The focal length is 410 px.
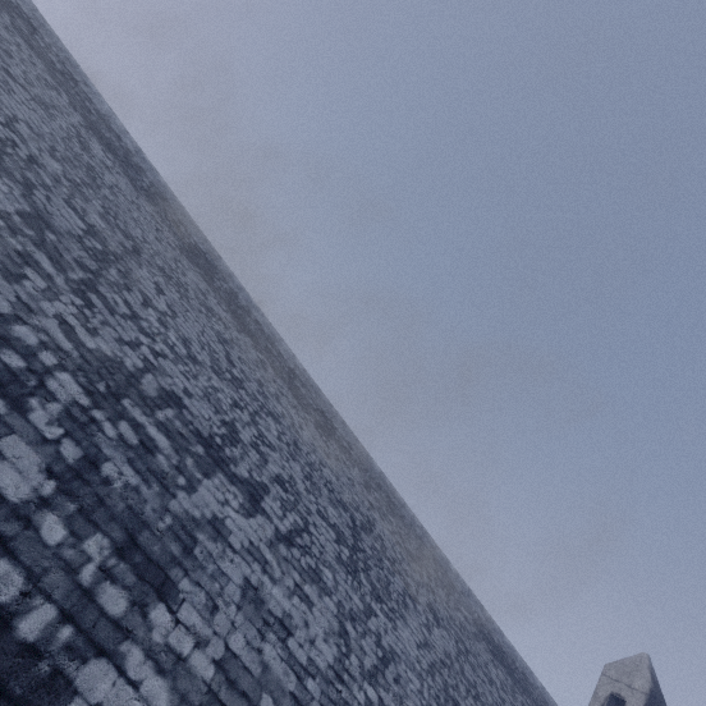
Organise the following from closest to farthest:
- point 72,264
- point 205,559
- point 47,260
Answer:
point 205,559 < point 47,260 < point 72,264

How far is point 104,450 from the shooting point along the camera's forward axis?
487 centimetres

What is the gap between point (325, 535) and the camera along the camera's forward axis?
25.2 ft

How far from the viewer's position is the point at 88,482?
448cm

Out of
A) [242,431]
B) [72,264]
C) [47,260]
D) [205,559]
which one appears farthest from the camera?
[242,431]

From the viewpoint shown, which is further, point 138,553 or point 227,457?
point 227,457

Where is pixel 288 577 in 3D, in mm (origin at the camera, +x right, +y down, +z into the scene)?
(-957, 3351, 6117)

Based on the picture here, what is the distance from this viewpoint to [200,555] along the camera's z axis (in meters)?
5.07

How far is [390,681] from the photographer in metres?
6.63

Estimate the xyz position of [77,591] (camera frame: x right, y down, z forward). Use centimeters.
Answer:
(-249, 216, 380)

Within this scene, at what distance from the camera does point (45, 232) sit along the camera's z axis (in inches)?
252

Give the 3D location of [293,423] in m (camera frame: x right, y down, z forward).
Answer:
(-1.35, 1.63, 9.43)

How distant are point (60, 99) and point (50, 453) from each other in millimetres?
8977

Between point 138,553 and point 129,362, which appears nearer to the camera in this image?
point 138,553

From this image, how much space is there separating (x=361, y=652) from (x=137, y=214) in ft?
31.7

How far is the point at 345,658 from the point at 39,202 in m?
8.47

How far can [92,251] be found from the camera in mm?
7099

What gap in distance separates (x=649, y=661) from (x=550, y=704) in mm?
5379

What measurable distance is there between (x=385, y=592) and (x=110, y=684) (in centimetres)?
573

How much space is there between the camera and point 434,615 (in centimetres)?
940

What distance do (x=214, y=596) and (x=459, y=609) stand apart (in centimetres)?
860

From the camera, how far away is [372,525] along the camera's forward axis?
9.64 metres

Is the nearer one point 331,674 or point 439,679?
point 331,674
